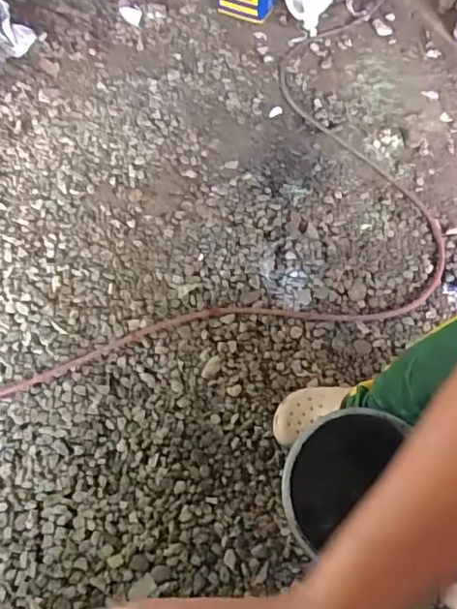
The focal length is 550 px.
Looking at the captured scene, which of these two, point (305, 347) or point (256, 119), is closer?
point (305, 347)

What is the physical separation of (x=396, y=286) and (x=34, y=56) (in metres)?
1.283

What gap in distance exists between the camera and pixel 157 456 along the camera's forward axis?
3.781ft

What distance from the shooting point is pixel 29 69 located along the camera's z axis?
64.75 inches

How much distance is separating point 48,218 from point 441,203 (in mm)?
1022

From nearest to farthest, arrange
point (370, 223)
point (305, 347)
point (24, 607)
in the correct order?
point (24, 607) → point (305, 347) → point (370, 223)

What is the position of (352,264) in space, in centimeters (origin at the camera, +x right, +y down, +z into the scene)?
(30.4, -9.7, 134.7)

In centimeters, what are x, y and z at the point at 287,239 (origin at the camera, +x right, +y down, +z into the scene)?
(14.6, -16.2, 136.8)

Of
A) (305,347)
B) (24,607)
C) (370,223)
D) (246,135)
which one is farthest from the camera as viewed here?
(246,135)

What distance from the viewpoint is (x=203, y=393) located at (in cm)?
120.2

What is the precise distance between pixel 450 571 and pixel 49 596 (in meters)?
0.957

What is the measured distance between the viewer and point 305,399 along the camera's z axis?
44.82 inches

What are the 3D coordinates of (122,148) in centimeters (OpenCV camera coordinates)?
(-29.3, -43.1, 150.7)

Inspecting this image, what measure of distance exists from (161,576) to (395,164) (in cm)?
115.7

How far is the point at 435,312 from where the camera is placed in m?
1.285

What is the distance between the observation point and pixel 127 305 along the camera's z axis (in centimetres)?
129.3

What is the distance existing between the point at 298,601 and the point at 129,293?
105.7 centimetres

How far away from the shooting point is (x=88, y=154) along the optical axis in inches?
59.21

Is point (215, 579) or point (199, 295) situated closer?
point (215, 579)

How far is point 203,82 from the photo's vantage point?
5.373 ft

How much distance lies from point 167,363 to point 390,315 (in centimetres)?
52.7

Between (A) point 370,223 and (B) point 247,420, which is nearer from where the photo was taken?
(B) point 247,420

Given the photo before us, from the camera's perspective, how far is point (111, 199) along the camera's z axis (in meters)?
1.433
